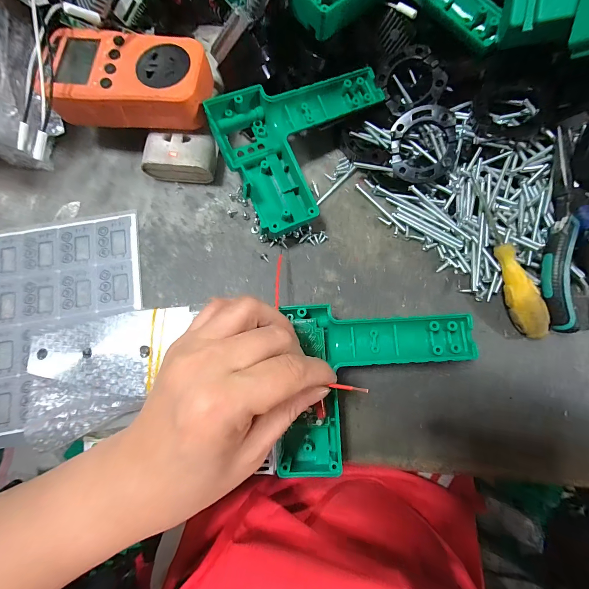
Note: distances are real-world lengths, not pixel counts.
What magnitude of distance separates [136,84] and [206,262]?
0.468 feet

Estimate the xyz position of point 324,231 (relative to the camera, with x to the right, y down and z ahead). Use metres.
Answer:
(0.027, -0.056, 0.259)

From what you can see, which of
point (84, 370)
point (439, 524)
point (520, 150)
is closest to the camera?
point (84, 370)

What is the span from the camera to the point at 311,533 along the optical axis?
0.782 ft

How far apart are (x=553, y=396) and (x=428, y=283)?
128mm

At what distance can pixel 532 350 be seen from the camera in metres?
0.237

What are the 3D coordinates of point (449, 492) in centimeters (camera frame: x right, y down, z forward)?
(19.1, 24.3, 35.4)

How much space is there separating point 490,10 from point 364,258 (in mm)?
208

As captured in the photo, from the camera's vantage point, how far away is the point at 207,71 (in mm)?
238

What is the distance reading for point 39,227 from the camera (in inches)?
10.35

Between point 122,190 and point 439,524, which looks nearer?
point 122,190

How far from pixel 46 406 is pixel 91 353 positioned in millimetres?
52

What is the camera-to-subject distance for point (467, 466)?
21.8 cm

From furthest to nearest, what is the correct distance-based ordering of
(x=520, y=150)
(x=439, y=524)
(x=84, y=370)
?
(x=439, y=524), (x=520, y=150), (x=84, y=370)

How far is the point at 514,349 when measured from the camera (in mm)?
237

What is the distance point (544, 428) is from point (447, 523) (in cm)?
18.9

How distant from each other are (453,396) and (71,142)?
1.375ft

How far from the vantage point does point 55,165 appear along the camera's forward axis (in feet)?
0.899

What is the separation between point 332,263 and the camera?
254 millimetres

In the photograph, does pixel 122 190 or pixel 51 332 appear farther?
pixel 122 190

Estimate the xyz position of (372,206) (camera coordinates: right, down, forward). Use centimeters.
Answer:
(7.2, -8.1, 26.5)

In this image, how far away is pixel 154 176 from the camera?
0.265m

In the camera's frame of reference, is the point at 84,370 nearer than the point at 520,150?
Yes
